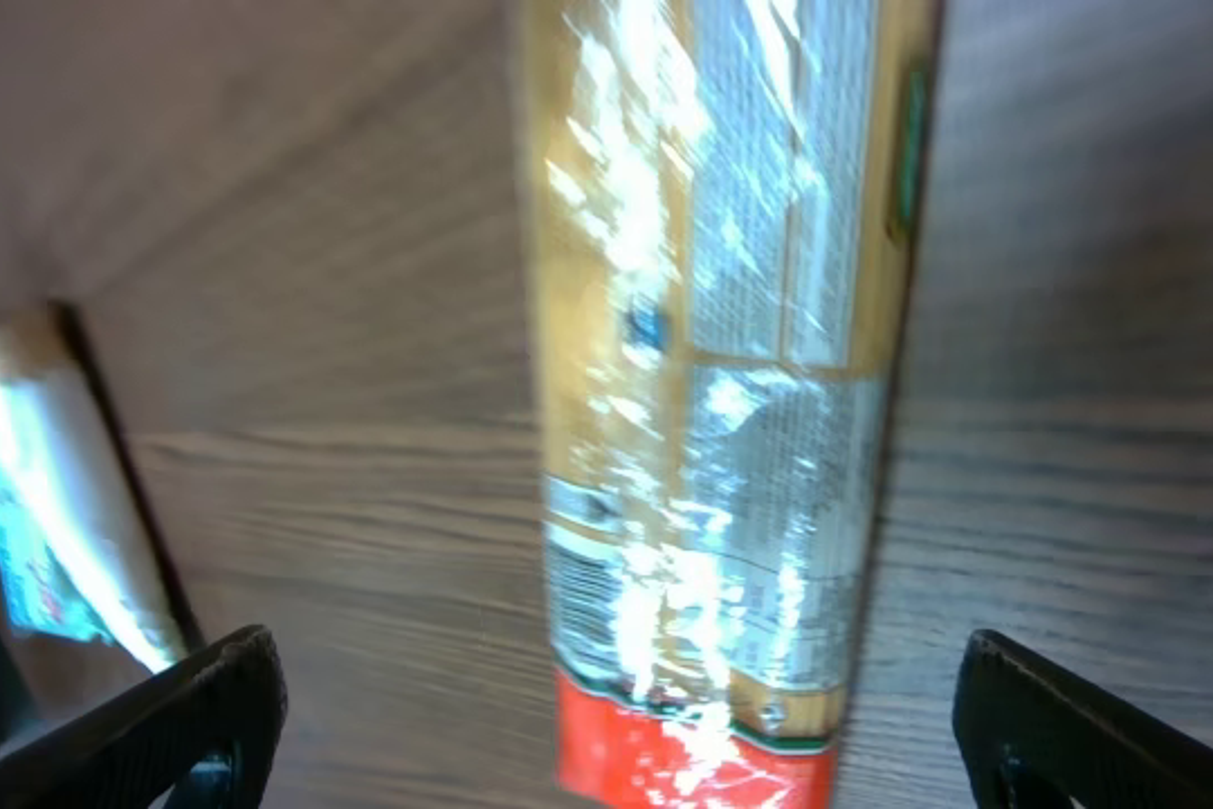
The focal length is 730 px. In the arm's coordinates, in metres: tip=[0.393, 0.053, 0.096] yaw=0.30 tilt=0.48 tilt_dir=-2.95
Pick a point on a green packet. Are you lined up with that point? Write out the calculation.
Green packet: pixel (50, 610)
Where the gripper would land: (786, 441)
Gap right in the picture: about -0.396 m
Gap up in the picture: about -0.188 m
Picture right, in the arm's axes = (cos(yaw), sin(yaw)) = (cos(0.30), sin(0.30)) = (0.955, 0.296)
Picture up, in the arm's axes = (-sin(yaw), cos(yaw)) = (-0.296, 0.955)
Move = gap right * picture right + gap up * picture up = -0.396 * (0.955, 0.296) + (-0.188) * (-0.296, 0.955) = (-0.323, -0.297) m
New position = tip + move = (0.393, 0.053) + (-0.323, -0.297) = (0.070, -0.244) m
Distance to move = sqrt((-0.323)^2 + (-0.297)^2) = 0.439 m
Lined up (within 0.02 m)? 0.439 >= 0.02, so no
